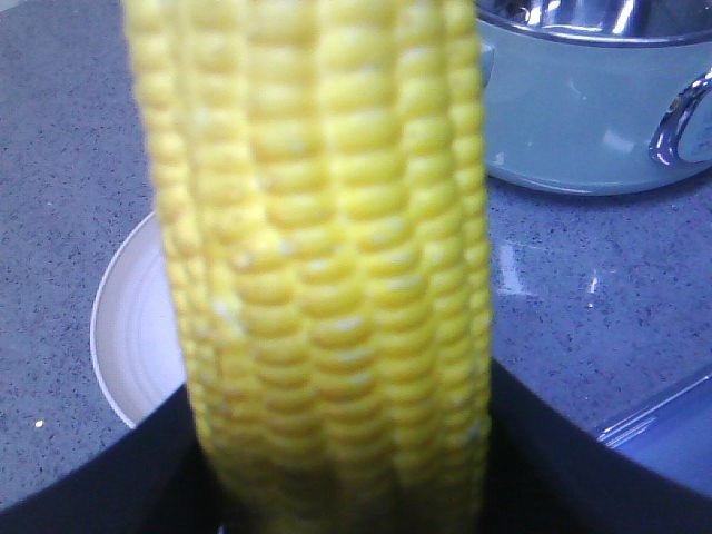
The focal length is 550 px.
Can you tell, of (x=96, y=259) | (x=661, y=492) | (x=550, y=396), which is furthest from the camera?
(x=96, y=259)

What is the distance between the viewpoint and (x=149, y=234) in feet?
1.150

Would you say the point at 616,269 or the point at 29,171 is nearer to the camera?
the point at 616,269

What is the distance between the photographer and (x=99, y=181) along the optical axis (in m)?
0.396

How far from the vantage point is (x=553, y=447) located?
73mm

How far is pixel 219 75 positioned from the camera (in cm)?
6.4

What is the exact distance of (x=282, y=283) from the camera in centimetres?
7.0

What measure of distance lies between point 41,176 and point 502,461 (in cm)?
41.5

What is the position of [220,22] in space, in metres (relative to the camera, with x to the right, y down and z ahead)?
(-0.014, -0.025, 0.062)

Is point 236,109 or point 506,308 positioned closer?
point 236,109

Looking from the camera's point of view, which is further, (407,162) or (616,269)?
(616,269)

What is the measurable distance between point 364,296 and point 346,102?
2.4 centimetres

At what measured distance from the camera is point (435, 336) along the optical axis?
0.076m

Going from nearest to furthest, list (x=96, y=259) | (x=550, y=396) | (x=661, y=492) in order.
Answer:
1. (x=661, y=492)
2. (x=550, y=396)
3. (x=96, y=259)

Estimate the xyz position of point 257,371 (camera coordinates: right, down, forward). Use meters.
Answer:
(-0.011, 0.017, 0.074)

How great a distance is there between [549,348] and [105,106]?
0.369 meters

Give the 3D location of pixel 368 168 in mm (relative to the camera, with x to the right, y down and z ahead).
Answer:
(3, -9, 67)

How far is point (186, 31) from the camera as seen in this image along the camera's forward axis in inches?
2.50

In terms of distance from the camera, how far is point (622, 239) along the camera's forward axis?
353 millimetres

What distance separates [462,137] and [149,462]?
60 mm

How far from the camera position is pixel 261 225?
6.8 centimetres

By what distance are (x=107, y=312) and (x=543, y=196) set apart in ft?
0.948
